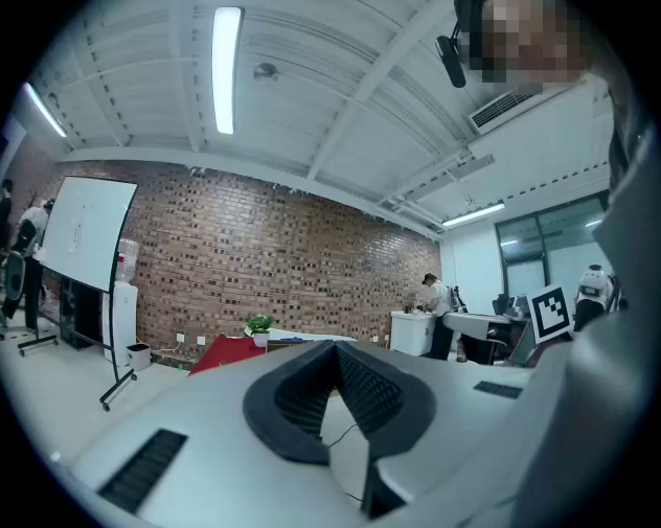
Which is further off, the surface at (379, 221) or the surface at (288, 170)?
Answer: Farther: the surface at (379, 221)
is the surface at (454, 170) further away than 1.1 meters from cam
Answer: yes
How much further away from here is the surface at (350, 167) than the surface at (258, 302) in meters?
Answer: 0.53 meters behind.
does the surface at (242, 239) sit further than 1 meter away from the lens
Answer: yes
Now find how far the surface at (258, 302) is from the surface at (454, 170). Measure in meters.
Answer: Around 3.57 meters.
What is the distance between the camera and the surface at (412, 206) in meters?
Answer: I'd say 2.98 meters.
Tell me how far it is between the surface at (288, 170) and the surface at (350, 167). Measure in meters.
Answer: Around 1.05 meters, point to point.
